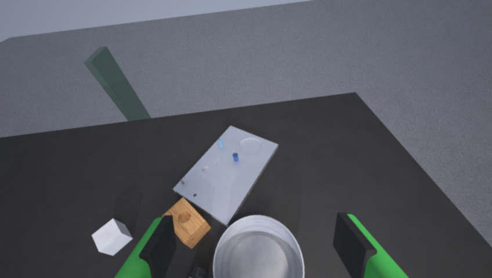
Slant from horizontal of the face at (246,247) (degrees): 0°
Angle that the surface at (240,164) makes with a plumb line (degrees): 90°
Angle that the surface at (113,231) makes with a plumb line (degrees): 90°
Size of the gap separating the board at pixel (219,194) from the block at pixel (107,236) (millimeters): 102 millimeters
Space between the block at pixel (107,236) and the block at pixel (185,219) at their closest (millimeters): 70 millimeters
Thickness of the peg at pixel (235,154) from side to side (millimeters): 12 millimeters
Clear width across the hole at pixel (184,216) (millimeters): 22 millimeters
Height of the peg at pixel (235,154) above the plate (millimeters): 18 millimeters
